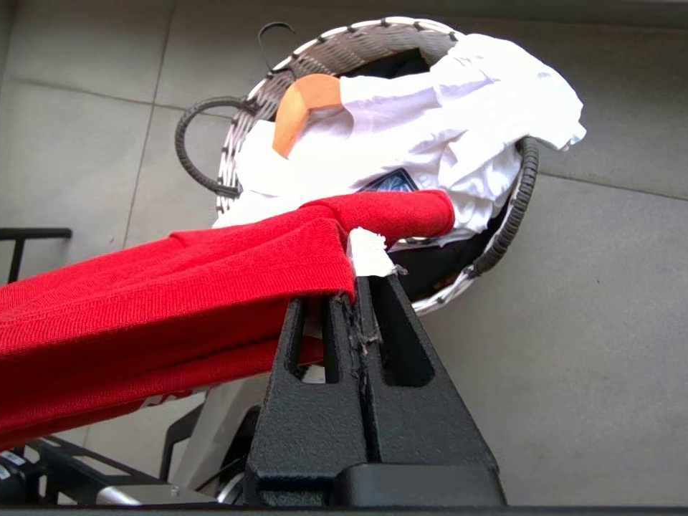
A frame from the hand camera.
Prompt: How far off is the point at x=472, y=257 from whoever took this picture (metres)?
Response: Estimated at 0.518 metres.

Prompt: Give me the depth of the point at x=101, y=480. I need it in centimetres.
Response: That's 52.1 centimetres.

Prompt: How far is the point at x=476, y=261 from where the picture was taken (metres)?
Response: Maybe 0.481 metres.

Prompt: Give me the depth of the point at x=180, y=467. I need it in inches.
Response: 29.9 inches, roughly.

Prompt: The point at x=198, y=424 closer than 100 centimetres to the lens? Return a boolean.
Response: True

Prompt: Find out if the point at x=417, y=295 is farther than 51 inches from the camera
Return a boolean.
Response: False

